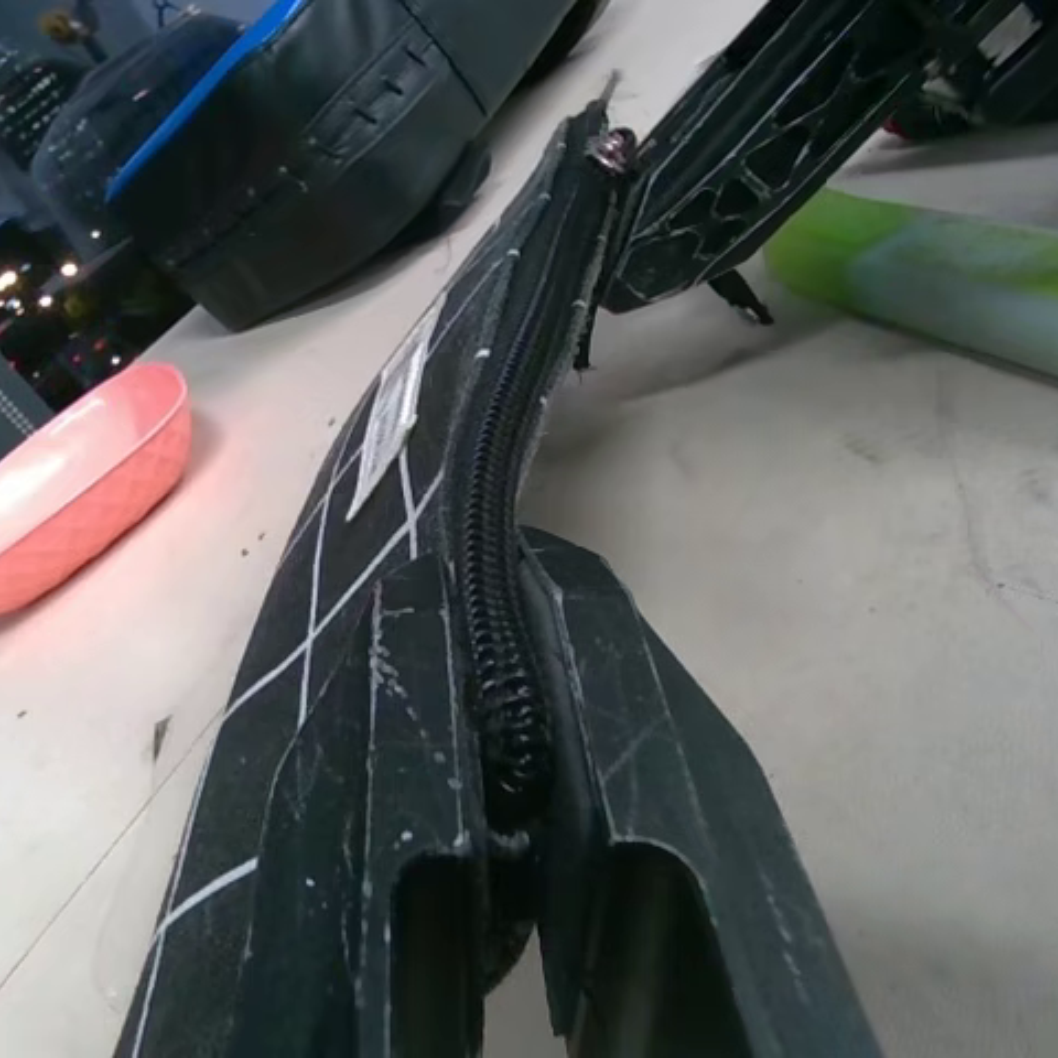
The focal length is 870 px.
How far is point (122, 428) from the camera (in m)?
0.43
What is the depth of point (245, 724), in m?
0.17
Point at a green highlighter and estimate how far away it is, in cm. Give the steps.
Location: (953, 276)
Opposite edges: (931, 338), (970, 216)
Span in the image = √((970 - 931)² + (338 - 216)²) = 128 px
Real span ≈ 2.6 cm
Distance from the camera = focal length × real span / span in the image = 870 × 2.6 / 128 = 17.7 cm
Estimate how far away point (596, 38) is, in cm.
60.1
